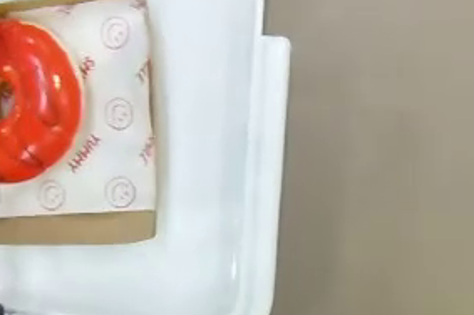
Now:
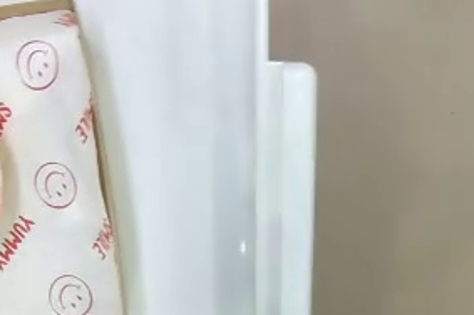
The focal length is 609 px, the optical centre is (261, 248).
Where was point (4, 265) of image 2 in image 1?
[76, 169]
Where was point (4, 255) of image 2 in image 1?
[77, 162]
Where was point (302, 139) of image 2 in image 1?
[279, 84]
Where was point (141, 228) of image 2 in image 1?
[173, 146]
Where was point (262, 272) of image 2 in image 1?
[249, 170]
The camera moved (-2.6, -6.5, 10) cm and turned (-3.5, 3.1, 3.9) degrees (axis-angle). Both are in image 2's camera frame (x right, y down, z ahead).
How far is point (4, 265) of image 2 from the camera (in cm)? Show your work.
In image 1: (76, 169)
Lens distortion: too large to triangulate
Estimated depth ~ 22.9 cm
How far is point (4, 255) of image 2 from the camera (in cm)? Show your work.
In image 1: (77, 162)
Lens distortion: too large to triangulate
Estimated depth ~ 22.8 cm
